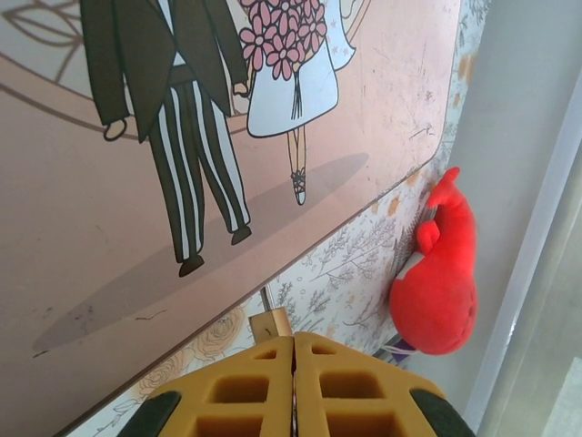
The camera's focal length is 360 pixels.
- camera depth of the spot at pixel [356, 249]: 0.341m
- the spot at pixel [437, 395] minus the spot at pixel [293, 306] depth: -0.223m
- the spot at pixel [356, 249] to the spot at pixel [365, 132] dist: 0.233m
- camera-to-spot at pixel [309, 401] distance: 0.060m
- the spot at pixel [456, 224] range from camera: 0.441m
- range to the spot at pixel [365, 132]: 0.120m
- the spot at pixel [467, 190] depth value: 0.550m
